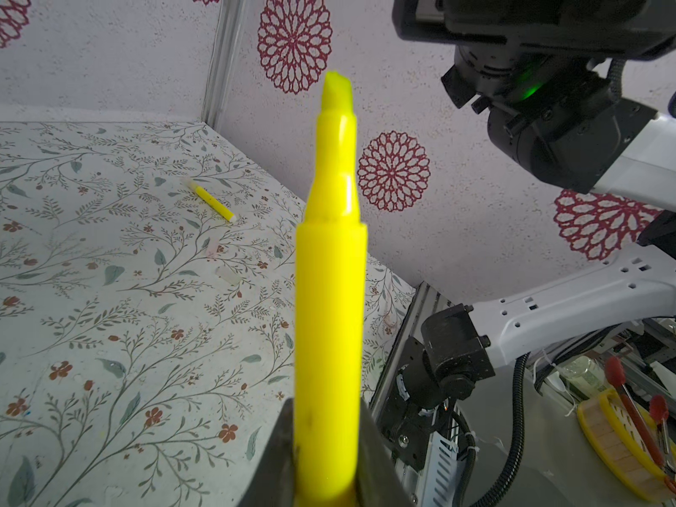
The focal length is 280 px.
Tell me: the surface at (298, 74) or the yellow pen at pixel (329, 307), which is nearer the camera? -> yellow pen at pixel (329, 307)
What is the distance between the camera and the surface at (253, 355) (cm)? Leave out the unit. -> 36.7
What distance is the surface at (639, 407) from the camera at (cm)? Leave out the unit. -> 61.6
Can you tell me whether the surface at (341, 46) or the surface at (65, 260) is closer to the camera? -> surface at (65, 260)
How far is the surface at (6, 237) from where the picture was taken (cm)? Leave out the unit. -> 31.9
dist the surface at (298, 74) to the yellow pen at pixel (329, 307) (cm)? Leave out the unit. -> 75.3
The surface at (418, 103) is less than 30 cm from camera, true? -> No.
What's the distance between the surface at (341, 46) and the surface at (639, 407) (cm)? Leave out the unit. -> 94.6
